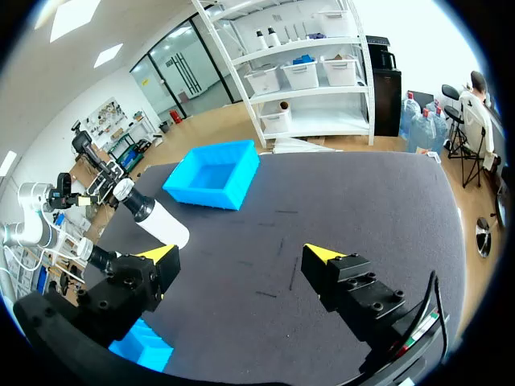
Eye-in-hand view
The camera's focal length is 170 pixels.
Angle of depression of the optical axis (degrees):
46
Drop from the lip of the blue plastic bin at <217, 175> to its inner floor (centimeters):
6.8
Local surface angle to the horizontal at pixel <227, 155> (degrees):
84
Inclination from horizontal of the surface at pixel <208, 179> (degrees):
2
